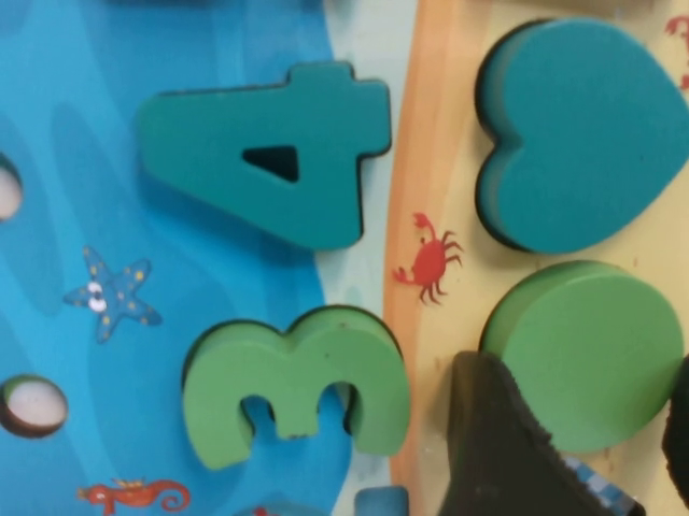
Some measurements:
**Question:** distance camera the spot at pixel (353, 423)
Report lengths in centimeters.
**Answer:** 12.2 cm

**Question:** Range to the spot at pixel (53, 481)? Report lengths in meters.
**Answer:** 0.125 m

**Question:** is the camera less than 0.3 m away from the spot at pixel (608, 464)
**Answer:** yes

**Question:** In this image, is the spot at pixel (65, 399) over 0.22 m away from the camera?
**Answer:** no

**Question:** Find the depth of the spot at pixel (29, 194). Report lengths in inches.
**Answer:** 4.3 in

